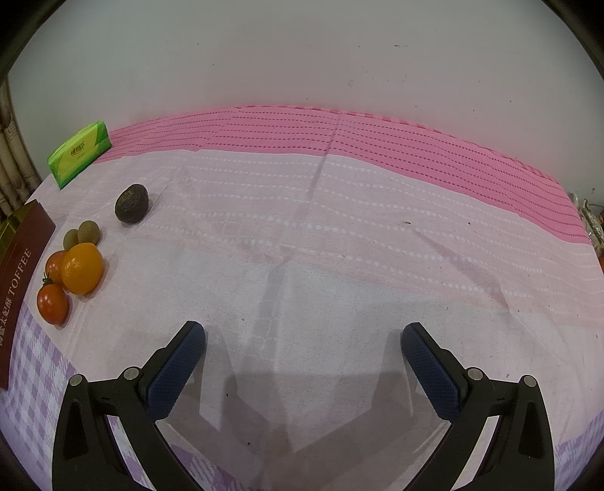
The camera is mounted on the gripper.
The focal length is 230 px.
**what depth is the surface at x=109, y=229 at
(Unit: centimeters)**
About 15.7 cm from the camera.

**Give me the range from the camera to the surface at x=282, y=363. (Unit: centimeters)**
10.1 cm from the camera.

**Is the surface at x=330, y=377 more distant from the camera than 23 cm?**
no

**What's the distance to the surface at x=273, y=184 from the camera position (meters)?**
0.181 m or so.

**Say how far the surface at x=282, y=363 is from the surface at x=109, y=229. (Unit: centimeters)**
Just about 19.2 cm.

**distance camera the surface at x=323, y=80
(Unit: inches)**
Approximately 10.2 in.

